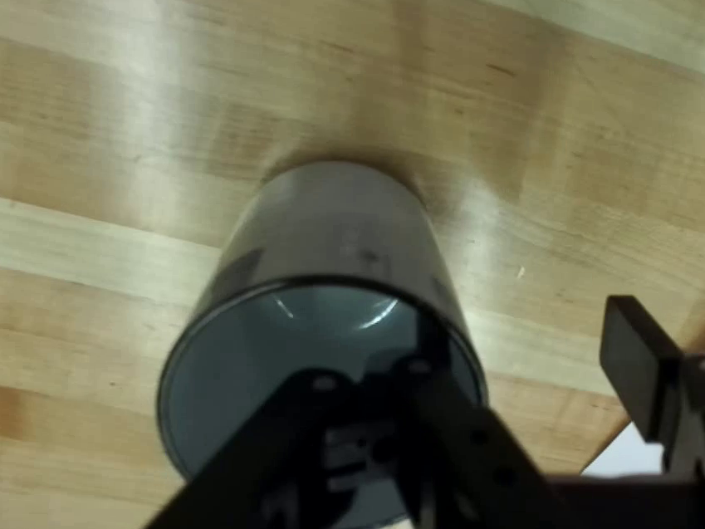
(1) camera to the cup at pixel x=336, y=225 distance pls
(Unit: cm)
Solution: approx. 16.1 cm
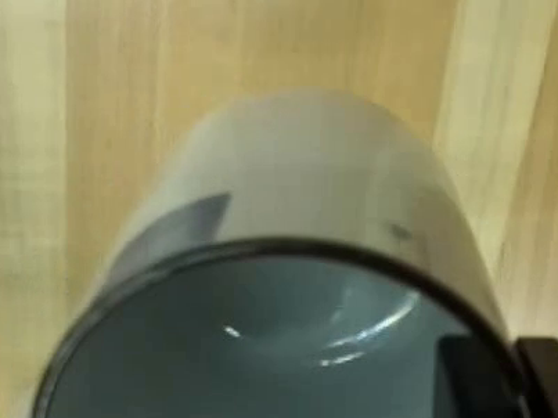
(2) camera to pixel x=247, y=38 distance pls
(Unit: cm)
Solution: approx. 29.2 cm
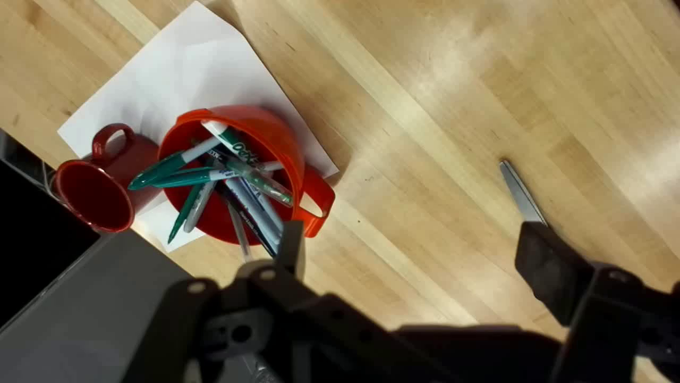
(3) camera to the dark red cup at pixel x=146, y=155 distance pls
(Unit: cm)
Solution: approx. 43.3 cm
